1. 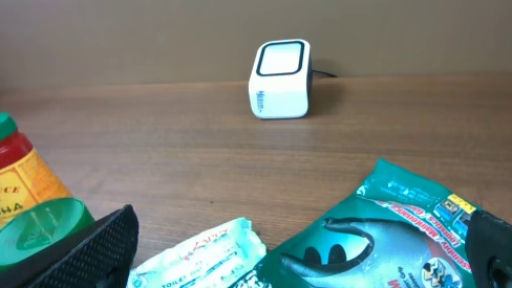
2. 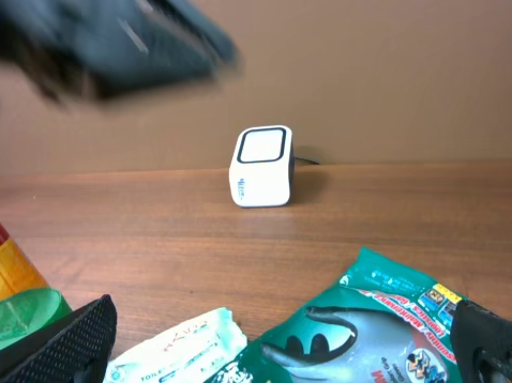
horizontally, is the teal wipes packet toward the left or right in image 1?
Right
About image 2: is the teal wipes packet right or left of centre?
Right
